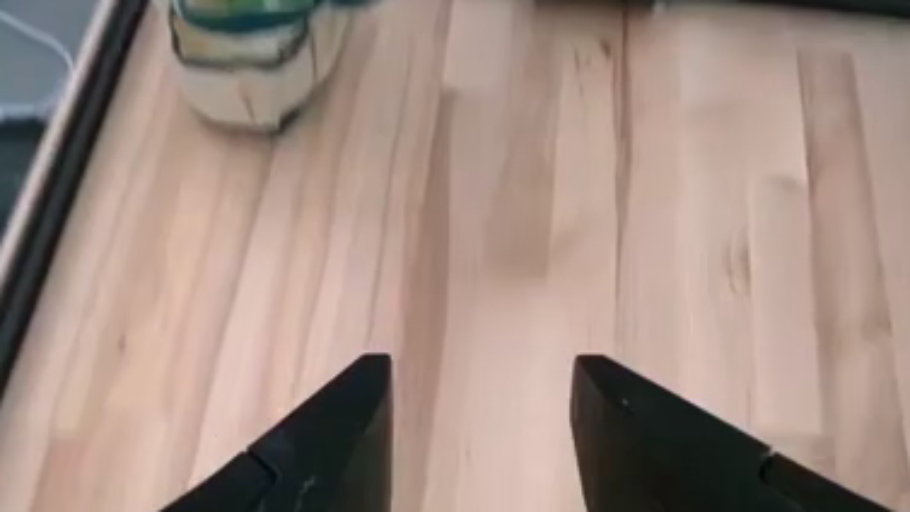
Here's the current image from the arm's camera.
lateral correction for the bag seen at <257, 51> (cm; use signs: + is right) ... -11
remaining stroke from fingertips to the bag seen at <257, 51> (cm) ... 40
